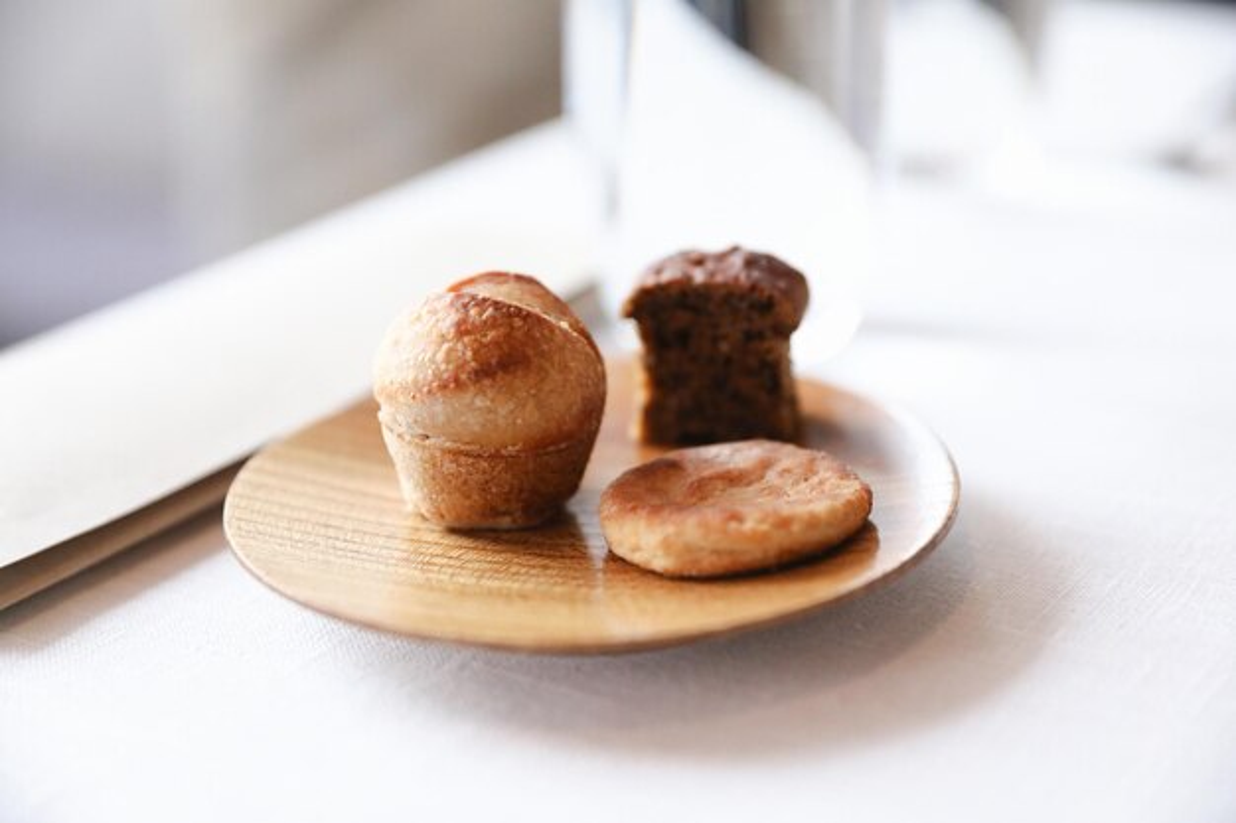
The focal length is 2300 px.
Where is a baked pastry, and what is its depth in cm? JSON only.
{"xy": [731, 508], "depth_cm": 43.1}
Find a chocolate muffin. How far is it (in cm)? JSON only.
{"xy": [717, 348], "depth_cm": 51.0}
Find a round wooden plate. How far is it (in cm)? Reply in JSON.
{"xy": [561, 565], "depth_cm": 44.3}
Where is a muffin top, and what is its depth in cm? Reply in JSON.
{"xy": [727, 281], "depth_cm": 49.9}
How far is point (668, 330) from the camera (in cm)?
51.2
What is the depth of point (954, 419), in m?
0.546
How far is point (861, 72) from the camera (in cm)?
57.7
